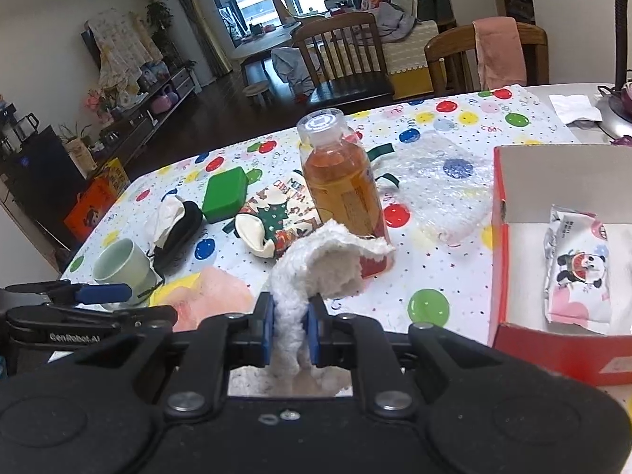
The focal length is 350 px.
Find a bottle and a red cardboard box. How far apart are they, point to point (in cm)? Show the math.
Bottle: pixel (336, 166), depth ≈ 29.6 cm
Red cardboard box: pixel (527, 193), depth ≈ 31.1 cm
Difference across the image ≈ 21.3 cm
Depth difference = 31.1 − 29.6 = 1.5 cm
Distance = √(difference across the image² + depth difference²) = √(21.3² + 1.5²) = 21.4 cm
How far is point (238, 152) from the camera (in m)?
0.733
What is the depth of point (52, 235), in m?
2.081
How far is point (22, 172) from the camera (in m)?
1.849
